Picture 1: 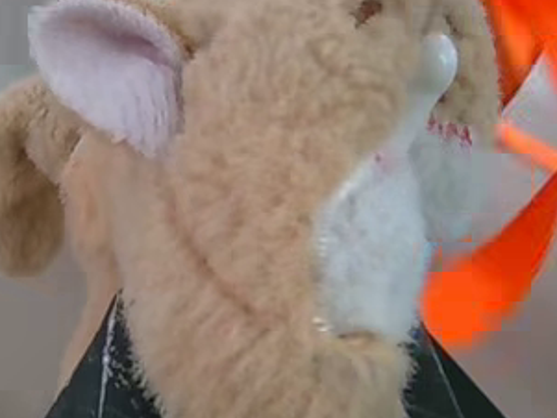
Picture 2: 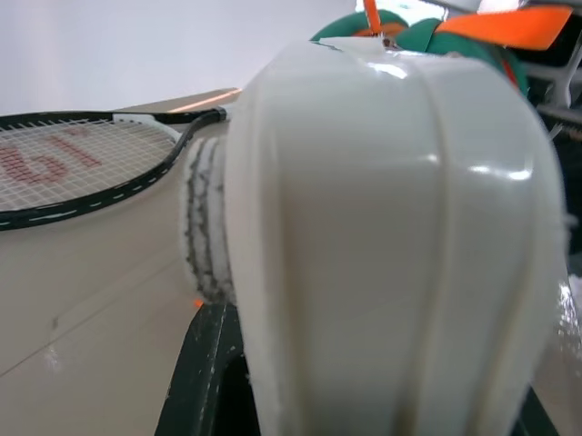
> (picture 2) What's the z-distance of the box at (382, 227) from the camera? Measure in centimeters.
5.6cm
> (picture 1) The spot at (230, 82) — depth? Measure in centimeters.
7.2cm
